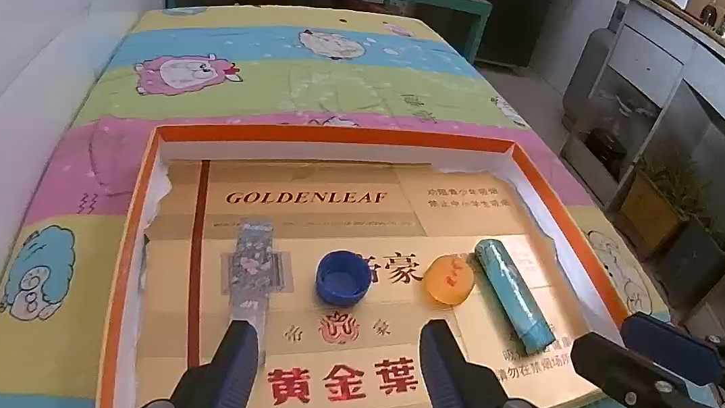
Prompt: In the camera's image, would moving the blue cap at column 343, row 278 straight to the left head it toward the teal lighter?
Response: no

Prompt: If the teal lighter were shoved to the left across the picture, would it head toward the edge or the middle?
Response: the middle

